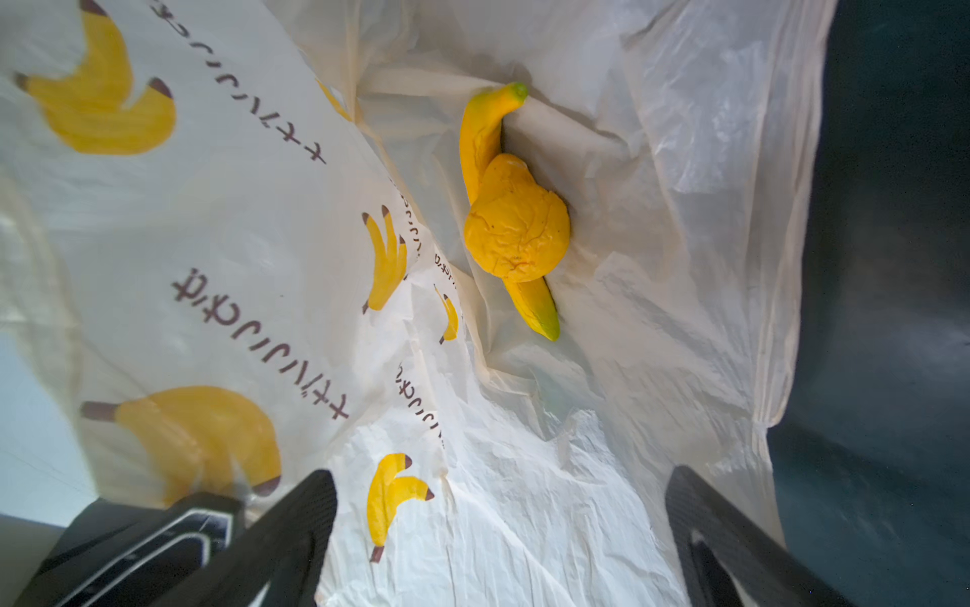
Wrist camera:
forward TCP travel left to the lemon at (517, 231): 14 cm
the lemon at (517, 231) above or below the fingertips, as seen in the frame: above
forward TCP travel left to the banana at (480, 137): 19 cm
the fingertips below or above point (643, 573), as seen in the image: above
